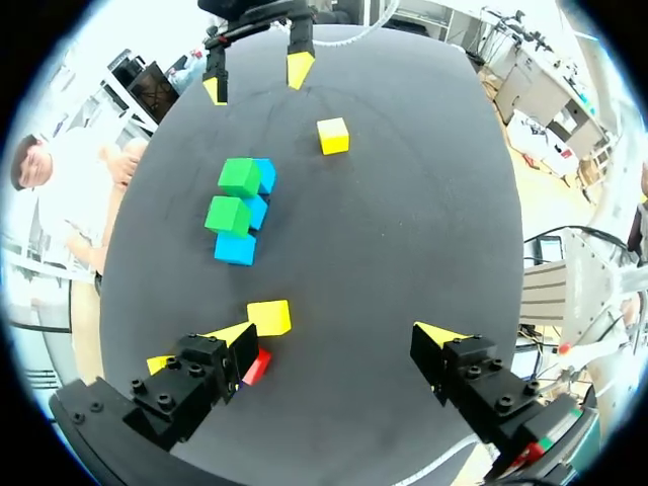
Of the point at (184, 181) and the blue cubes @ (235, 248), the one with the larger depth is the point at (184, 181).
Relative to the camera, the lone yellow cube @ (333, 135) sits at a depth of 21.1 centimetres.
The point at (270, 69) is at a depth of 30.0 centimetres.
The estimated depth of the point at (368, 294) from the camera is 20.1 centimetres.
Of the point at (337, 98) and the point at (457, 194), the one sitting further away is the point at (337, 98).
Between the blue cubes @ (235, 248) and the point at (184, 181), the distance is 16.8 centimetres.
